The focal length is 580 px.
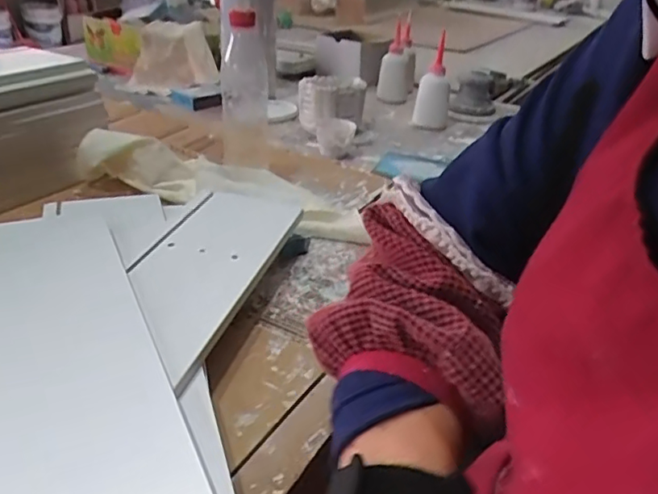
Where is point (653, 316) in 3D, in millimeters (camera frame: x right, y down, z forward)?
(76, 16, 136)

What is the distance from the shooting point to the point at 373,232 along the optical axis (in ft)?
0.948

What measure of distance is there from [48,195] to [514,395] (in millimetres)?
686

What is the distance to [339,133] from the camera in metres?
0.898

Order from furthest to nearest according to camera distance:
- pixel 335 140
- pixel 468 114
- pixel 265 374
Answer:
pixel 468 114, pixel 335 140, pixel 265 374

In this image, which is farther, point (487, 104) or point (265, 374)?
point (487, 104)

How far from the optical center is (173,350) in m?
0.575

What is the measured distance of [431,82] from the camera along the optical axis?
1.059 metres

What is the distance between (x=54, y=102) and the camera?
0.710 metres

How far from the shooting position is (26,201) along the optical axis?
0.710 metres

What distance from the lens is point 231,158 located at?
2.560 feet

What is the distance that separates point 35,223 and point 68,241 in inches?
1.67

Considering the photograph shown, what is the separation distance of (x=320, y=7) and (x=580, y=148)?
6.655 ft

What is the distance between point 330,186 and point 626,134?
61.3 centimetres

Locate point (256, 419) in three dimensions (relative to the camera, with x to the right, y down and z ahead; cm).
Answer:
(-5.4, 12.7, 42.7)

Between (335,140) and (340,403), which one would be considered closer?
(340,403)

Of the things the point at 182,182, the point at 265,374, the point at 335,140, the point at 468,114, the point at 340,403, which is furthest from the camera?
the point at 468,114

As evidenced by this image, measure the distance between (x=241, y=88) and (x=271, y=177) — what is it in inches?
5.40

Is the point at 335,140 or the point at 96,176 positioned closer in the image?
the point at 96,176

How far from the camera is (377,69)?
1.228 metres

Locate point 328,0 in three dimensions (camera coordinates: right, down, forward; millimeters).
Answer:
(-1, -910, 2133)

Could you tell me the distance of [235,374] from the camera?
462 mm

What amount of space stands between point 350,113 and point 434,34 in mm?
1753
